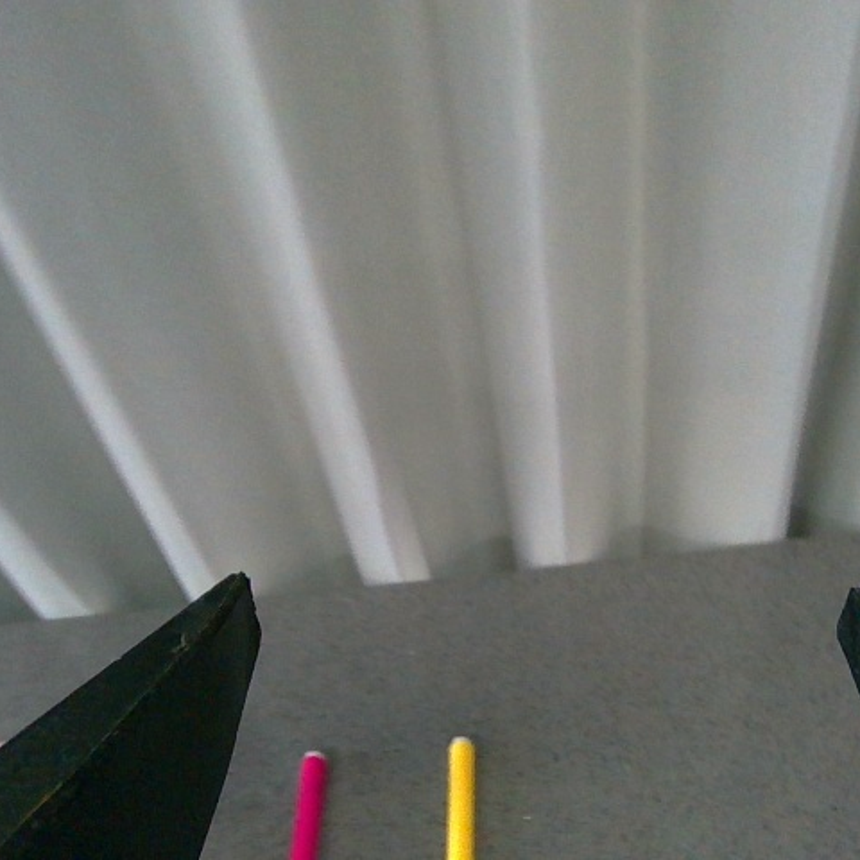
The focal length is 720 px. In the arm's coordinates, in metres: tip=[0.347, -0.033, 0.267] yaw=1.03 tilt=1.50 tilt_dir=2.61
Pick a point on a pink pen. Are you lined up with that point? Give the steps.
Pink pen: at (310, 778)
Where the gripper would land if it went straight down: below the image
Offset right in the image ≈ -0.175 m
Offset up in the image ≈ 0.197 m
Image right, in the arm's axes = (cos(yaw), sin(yaw)) = (cos(1.03), sin(1.03)) = (0.515, 0.857)
Image up, in the arm's axes = (-sin(yaw), cos(yaw)) = (-0.857, 0.515)
Move = offset right · image right + offset up · image up = -0.175 · (0.515, 0.857) + 0.197 · (-0.857, 0.515) = (-0.259, -0.049) m
Goal = tip + move = (0.347, -0.033) + (-0.259, -0.049) = (0.088, -0.082) m
Distance to move = √((-0.259)² + (-0.049)²) = 0.264 m
Lined up (within 0.02 m)? 0.264 ≥ 0.02, so no
